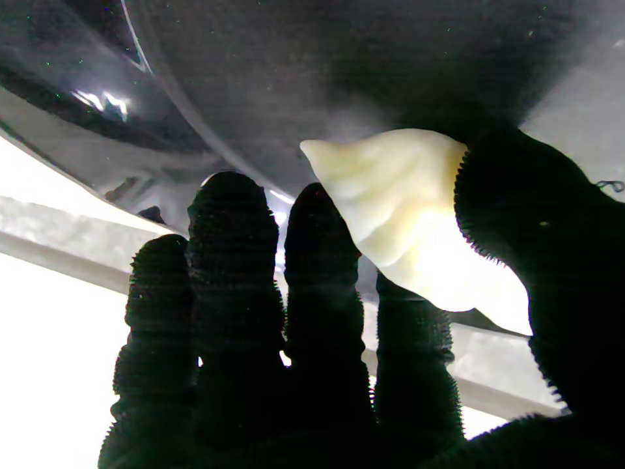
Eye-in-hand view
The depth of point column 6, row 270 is 0.41 meters.
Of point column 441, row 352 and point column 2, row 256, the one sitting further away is point column 2, row 256.
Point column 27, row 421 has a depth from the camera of 0.37 meters.
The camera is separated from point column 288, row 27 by 0.07 meters.
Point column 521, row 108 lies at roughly 0.07 meters from the camera.
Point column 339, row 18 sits 0.06 meters from the camera.
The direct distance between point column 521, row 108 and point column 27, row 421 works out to 0.49 meters.
